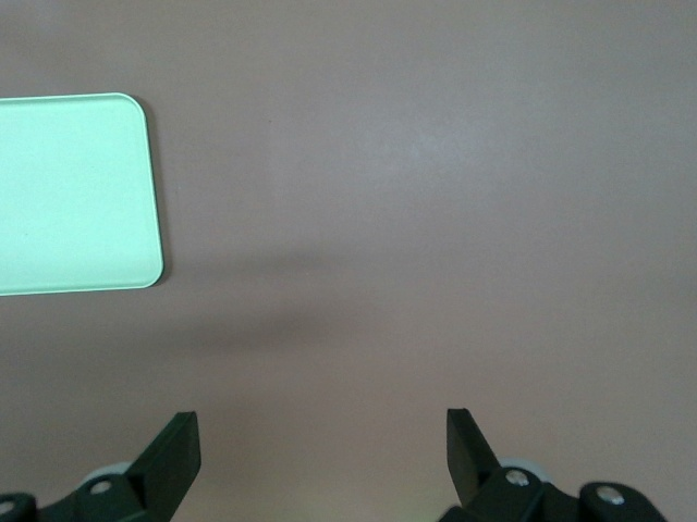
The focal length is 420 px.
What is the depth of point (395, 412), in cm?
63.6
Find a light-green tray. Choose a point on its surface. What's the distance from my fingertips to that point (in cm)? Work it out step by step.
Where the fingertips would meet: pixel (323, 415), depth ~ 16.4 cm
Light-green tray: pixel (78, 211), depth ~ 58.3 cm
Ahead = object depth - fingertip depth = 58.3 - 16.4 = 41.9 cm
Right of the fingertips ~ -36.9 cm
Down from the fingertips ~ -13.1 cm
Straight-line distance = sqrt(ahead**2 + right**2 + down**2) = sqrt(41.9**2 + (-36.9)**2 + (-13.1)**2) = 57.3 cm
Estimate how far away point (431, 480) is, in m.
0.655
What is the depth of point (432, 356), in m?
0.621
